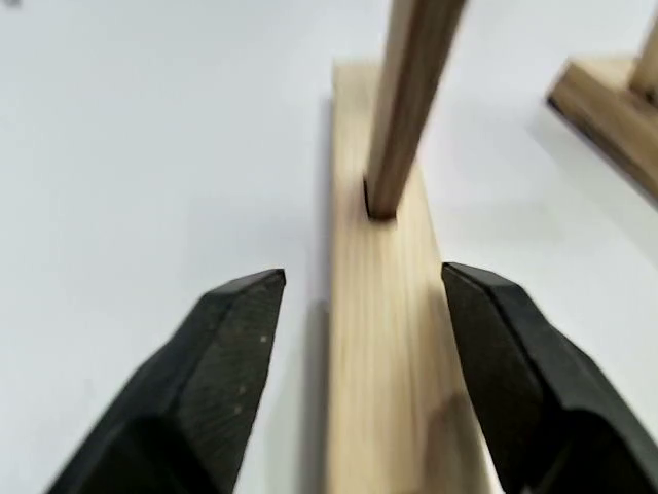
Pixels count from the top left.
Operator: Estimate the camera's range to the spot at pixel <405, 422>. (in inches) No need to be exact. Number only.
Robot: 3
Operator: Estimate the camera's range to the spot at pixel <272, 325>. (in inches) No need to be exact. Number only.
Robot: 3
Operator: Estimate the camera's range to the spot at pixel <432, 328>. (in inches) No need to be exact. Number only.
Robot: 4
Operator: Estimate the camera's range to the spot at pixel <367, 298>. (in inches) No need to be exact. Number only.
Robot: 4
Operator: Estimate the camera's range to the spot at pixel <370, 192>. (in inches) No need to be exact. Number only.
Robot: 4
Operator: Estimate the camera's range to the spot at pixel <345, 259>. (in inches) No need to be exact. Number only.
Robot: 4
